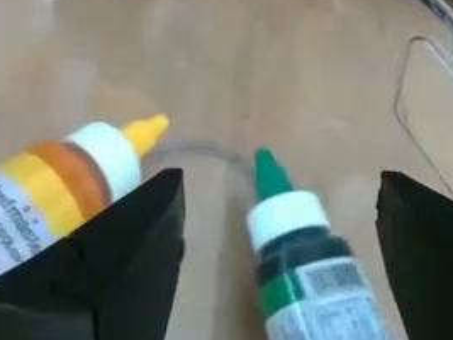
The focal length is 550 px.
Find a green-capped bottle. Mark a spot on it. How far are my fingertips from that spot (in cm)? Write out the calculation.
Where the fingertips would meet: pixel (278, 193), depth ≈ 11.0 cm
Green-capped bottle: pixel (299, 279), depth ≈ 16.3 cm
Forward = object depth − fingertip depth = 16.3 − 11.0 = 5.3 cm
Right of the fingertips ≈ 1.1 cm
Down from the fingertips ≈ 3.5 cm
Total distance = √(forward² + right² + down²) = √(5.3² + 1.1² + 3.5²) = 6.4 cm
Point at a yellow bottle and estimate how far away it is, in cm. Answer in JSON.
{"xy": [2, 218], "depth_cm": 15.2}
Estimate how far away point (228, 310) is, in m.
0.190
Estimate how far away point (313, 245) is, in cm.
16.9
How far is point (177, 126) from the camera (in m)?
0.236
